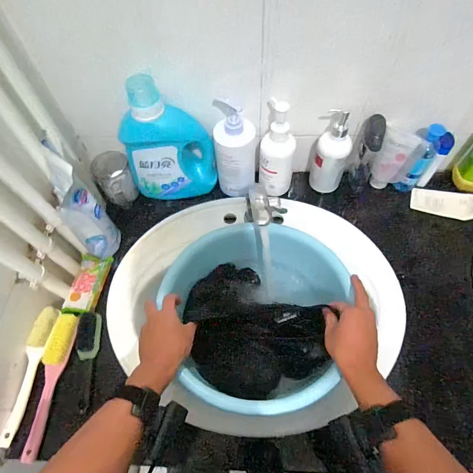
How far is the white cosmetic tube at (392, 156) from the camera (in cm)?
69.8
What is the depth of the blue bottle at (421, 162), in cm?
68.4
